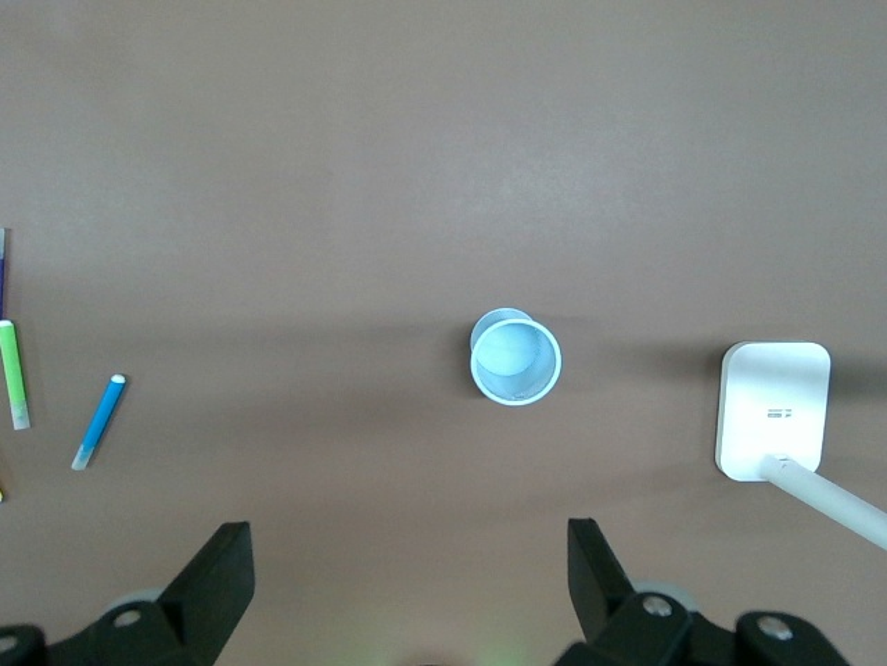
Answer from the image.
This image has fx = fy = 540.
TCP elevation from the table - 467mm
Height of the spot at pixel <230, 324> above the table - 0mm
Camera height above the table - 619mm
